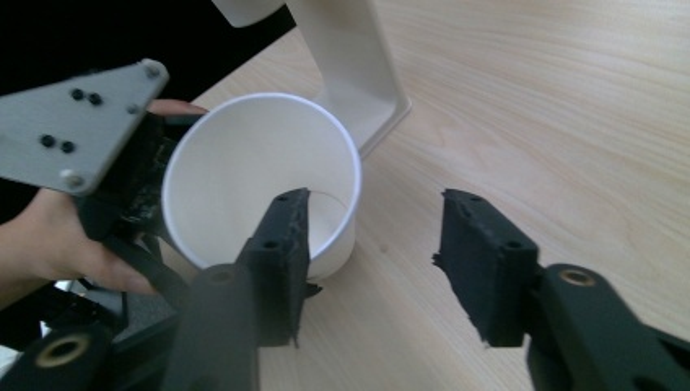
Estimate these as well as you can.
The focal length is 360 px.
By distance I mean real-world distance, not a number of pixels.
The segment joining the spot at (344,44) and the spot at (34,173) has a length of 24 cm.
Straight-line distance, the spot at (637,136) to the spot at (383,279): 18 cm.
When the spot at (430,318) and the spot at (373,269) are compared by camera distance, the farther is the spot at (373,269).
Measured from the camera, the spot at (344,44) is 30 cm away.
In camera coordinates, the spot at (433,100) has a depth of 31 cm.
Of the spot at (34,173) and the spot at (383,279), the one with the larger depth is the spot at (383,279).
